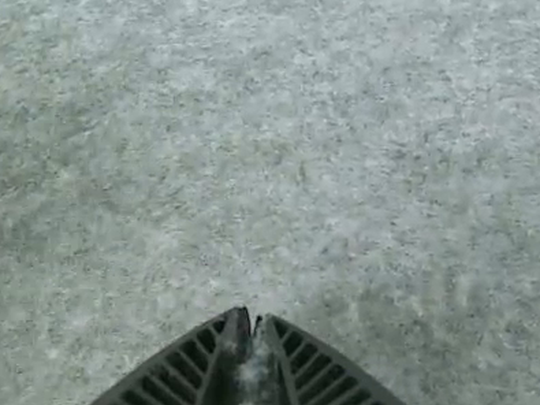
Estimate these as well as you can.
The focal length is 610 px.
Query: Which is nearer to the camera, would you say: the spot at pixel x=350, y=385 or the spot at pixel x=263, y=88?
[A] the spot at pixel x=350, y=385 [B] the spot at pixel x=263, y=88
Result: [A]
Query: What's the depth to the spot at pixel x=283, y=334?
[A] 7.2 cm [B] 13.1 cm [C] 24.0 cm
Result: [B]
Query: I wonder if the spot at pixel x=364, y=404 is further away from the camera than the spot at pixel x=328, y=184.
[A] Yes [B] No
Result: [B]
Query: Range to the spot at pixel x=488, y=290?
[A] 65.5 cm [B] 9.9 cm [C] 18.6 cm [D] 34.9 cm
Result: [C]
